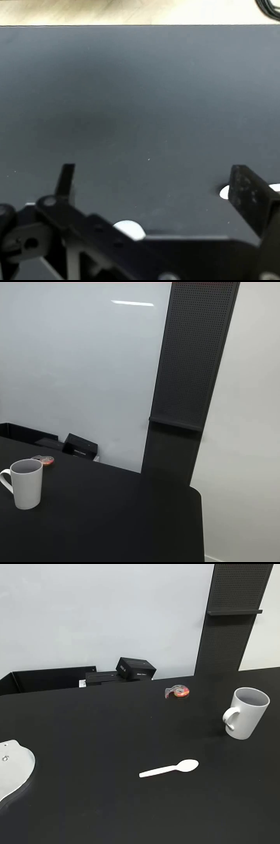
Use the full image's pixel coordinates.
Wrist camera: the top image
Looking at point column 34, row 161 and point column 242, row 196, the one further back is point column 34, row 161.
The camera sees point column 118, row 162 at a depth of 19.3 in.
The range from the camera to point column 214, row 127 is 19.8 in.
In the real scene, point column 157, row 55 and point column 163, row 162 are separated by 7.1 in, point to point.
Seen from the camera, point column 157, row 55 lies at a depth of 17.5 in.
